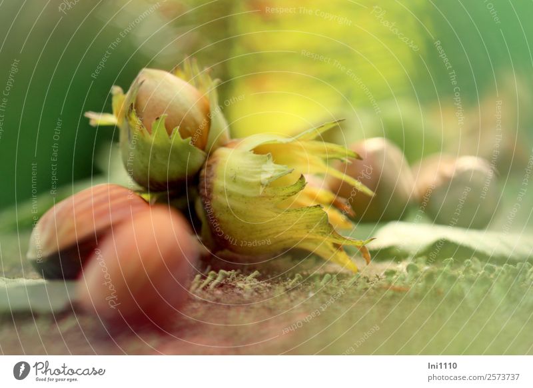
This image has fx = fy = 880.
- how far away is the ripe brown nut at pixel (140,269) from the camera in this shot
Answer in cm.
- ~12.9 cm
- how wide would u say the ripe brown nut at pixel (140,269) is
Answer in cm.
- ~1.5 cm
